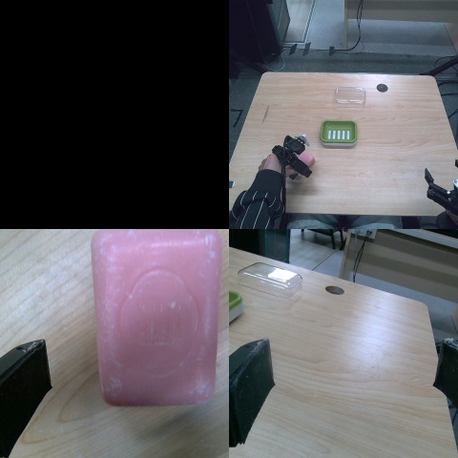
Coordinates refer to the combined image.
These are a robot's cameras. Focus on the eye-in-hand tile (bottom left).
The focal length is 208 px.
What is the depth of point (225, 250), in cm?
10.5
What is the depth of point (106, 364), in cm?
8.8
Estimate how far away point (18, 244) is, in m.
0.105
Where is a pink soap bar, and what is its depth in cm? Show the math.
Location: (156, 317)
Edges: (96, 317), (217, 317)
Apparent size = 217 - 96 = 121 px
Actual size ≈ 4.9 cm
Distance from the camera = focal length * actual size / apparent size = 208 * 4.9 / 121 = 8.4 cm
